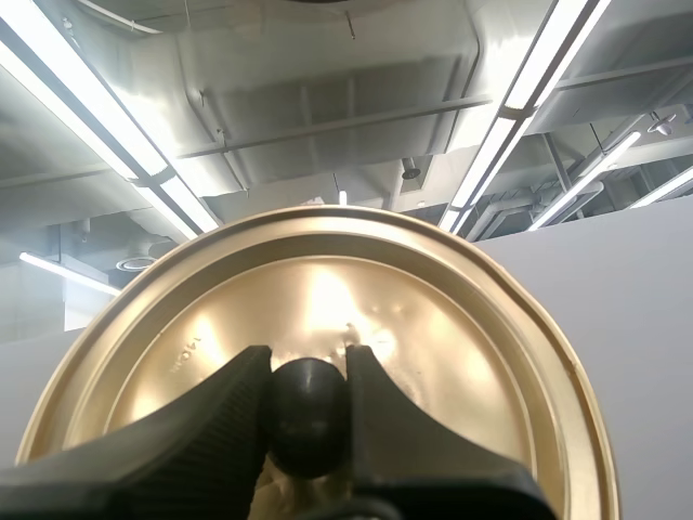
I wonder if point (x=308, y=121) is further away from the camera than point (x=656, y=459). Answer yes or no. -> yes
I wonder if point (x=13, y=189) is further away from the camera than point (x=467, y=56). Answer yes or no. -> yes
I wonder if point (x=50, y=248) is further away from the camera than point (x=557, y=54). Answer yes or no. -> yes
Please tell me the depth of point (x=130, y=235) as seen from the camera. Give it in cm. Reply in plain English. -> From the lens, point (x=130, y=235) is about 329 centimetres away.
How far is point (x=308, y=121) located from point (x=467, y=56)? Give it in cm. Reply in plain English. -> Point (x=308, y=121) and point (x=467, y=56) sit about 84 centimetres from each other.
